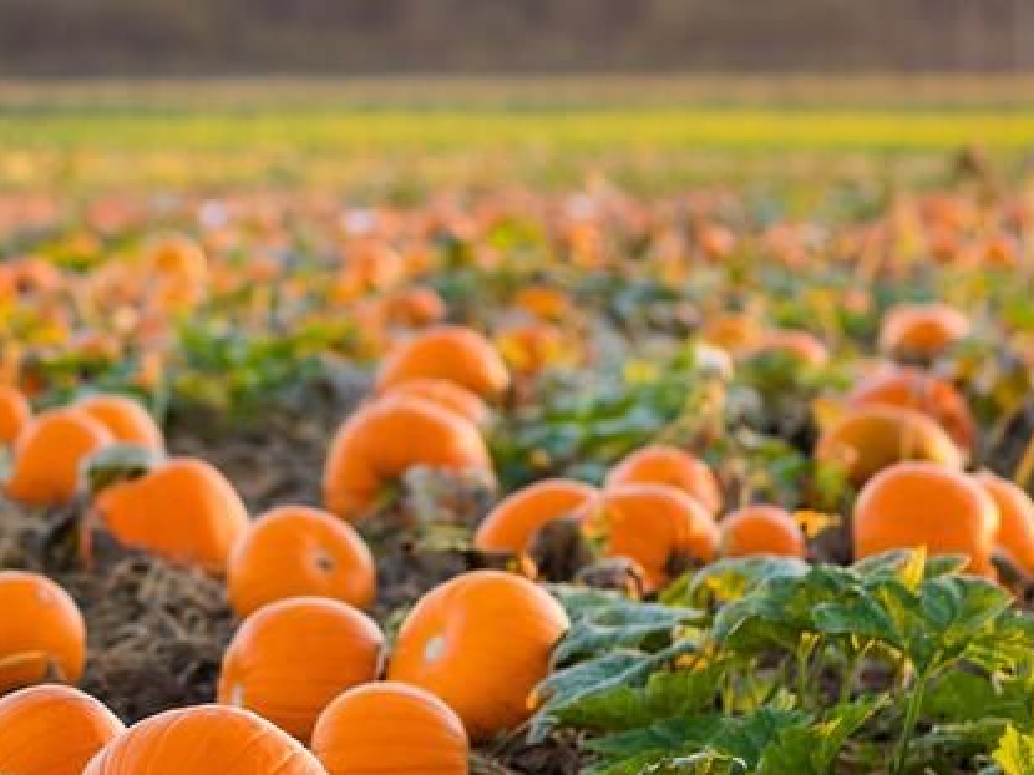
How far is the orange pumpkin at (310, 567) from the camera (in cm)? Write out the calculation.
Opposite edges: (225, 567), (376, 567)
Actual size ≈ 32.9 cm
Size in the image = 376 - 225 = 151 px
Focal length ≈ 2170 px
Depth = focal length * actual size / size in the image = 2170 * 32.9 / 151 = 472.8 cm
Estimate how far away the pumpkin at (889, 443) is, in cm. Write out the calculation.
Opposite edges: (814, 457), (951, 436)
Actual size ≈ 36.0 cm
Size in the image = sqrt((951 - 814)^2 + (457 - 436)^2) = 139 px
Depth = focal length * actual size / size in the image = 2170 * 36.0 / 139 = 562.0 cm
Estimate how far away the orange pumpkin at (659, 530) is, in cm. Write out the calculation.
Opposite edges: (585, 522), (715, 522)
Actual size ≈ 27.5 cm
Size in the image = 715 - 585 = 130 px
Depth = focal length * actual size / size in the image = 2170 * 27.5 / 130 = 459.0 cm
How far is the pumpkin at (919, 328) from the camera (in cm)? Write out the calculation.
Opposite edges: (879, 331), (970, 331)
Actual size ≈ 32.0 cm
Size in the image = 970 - 879 = 91 px
Depth = focal length * actual size / size in the image = 2170 * 32.0 / 91 = 763.1 cm
